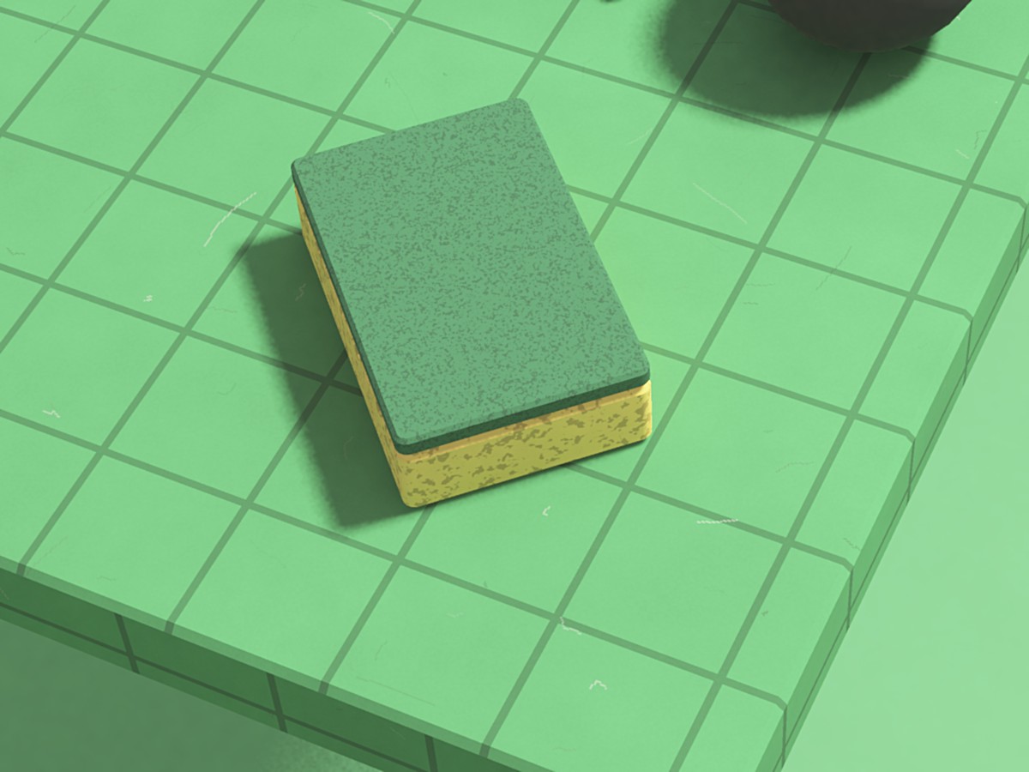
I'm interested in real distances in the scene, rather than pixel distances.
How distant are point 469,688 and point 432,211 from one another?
123 millimetres

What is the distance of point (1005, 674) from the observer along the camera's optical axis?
165.7 centimetres

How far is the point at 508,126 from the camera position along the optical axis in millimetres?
671

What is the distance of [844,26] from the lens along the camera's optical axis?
686 millimetres

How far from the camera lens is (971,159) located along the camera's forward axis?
692 mm

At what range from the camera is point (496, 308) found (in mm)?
634

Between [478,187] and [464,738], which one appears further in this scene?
[478,187]

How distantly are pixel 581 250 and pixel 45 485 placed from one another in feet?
0.464

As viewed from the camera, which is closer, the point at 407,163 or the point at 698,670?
the point at 698,670

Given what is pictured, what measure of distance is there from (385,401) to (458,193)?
0.066 metres

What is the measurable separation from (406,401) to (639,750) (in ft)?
0.321

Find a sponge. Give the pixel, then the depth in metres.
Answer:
(472,302), 0.636 metres

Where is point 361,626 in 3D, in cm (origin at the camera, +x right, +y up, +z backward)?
(-3.5, -5.5, -61.3)

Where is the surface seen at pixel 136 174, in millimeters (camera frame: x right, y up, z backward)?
(-100, 56, -706)

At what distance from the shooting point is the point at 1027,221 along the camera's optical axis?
69.3cm

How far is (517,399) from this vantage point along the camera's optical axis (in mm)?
617

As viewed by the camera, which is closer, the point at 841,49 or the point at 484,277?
the point at 484,277

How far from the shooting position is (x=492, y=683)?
1.975 feet
